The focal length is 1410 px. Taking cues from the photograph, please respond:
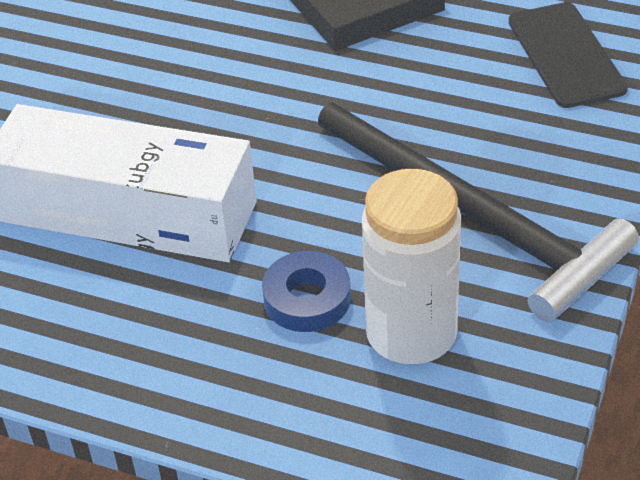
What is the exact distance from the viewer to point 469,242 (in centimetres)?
117.1

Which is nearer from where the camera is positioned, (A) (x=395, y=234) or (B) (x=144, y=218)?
(A) (x=395, y=234)

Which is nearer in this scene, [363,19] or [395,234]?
[395,234]

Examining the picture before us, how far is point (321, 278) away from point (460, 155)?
0.640 feet

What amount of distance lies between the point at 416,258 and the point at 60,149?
0.343 meters

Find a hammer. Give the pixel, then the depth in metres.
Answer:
(500, 218), 1.156 metres

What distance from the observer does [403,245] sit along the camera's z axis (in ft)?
3.248

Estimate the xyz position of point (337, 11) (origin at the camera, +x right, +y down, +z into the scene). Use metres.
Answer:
(0.017, -0.218, 1.350)

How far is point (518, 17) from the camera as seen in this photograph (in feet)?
4.470

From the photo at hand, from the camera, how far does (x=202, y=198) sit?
112.0 centimetres

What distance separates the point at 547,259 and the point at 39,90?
51.4 cm

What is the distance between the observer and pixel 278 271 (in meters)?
1.133

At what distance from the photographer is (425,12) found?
137.7cm

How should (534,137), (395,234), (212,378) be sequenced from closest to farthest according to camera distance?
(395,234) → (212,378) → (534,137)

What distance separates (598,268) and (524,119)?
0.679 ft

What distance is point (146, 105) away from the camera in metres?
1.311

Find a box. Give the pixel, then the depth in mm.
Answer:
(125,182), 1136 mm

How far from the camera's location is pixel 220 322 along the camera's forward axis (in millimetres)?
1124

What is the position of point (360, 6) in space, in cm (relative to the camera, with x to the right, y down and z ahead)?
(3.9, -22.4, 135.4)
